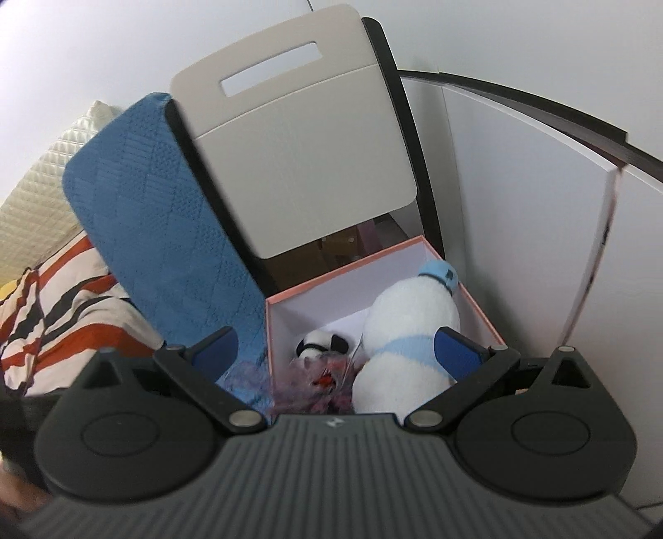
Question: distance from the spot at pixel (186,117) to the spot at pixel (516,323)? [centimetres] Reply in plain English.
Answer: I'd say 64.4 centimeters.

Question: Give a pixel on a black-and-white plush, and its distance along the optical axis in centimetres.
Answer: (321,343), 49.8 centimeters

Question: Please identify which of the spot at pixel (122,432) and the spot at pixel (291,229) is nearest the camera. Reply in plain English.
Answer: It looks like the spot at pixel (122,432) is nearer.

